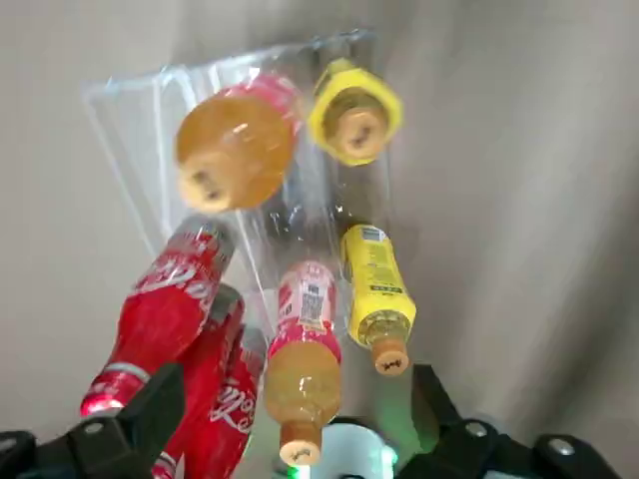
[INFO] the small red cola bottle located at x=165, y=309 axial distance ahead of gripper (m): 0.085
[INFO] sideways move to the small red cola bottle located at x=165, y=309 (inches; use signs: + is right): -3.6
